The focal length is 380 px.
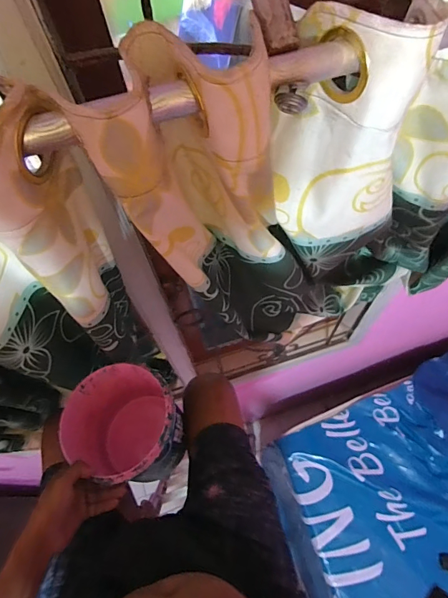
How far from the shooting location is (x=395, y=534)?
1487mm

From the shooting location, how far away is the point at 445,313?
2.125 m

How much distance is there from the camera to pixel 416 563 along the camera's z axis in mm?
1444

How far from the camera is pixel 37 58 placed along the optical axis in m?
0.331

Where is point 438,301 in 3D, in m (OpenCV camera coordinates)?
(1.229, 0.016, 2.157)

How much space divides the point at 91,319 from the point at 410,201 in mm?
428

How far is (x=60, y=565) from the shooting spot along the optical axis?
20.30 inches

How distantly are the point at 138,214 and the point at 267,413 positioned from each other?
219.3cm

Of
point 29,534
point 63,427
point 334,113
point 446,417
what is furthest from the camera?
point 446,417

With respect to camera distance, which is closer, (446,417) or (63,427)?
(63,427)

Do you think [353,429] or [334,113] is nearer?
[334,113]

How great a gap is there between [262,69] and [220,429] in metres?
0.507

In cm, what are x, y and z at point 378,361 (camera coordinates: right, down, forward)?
(90.9, 36.5, 221.2)

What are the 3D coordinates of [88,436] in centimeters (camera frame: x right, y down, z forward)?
(-22.1, 22.3, 61.2)

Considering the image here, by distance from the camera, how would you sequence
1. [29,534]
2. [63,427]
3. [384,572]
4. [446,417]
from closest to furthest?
[29,534] < [63,427] < [384,572] < [446,417]

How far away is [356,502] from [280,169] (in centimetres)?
156.7

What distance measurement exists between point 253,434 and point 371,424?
2.832 ft

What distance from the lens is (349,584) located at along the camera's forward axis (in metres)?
1.430

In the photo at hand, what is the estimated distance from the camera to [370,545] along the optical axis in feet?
4.832

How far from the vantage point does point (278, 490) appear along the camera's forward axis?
1.813 m

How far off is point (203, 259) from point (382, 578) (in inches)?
63.32

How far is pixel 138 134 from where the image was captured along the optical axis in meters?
0.241

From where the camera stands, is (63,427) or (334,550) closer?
(63,427)
